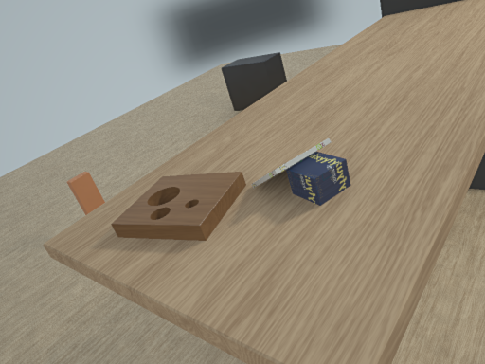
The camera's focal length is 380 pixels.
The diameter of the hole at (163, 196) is 2.0 in.
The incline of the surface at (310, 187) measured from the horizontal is 90 degrees.
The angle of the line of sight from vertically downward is 64 degrees.
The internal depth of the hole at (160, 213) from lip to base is 0.5 in.
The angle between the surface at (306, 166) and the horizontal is 0 degrees.
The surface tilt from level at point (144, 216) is 0 degrees.
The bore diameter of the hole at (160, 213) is 1.2 in.
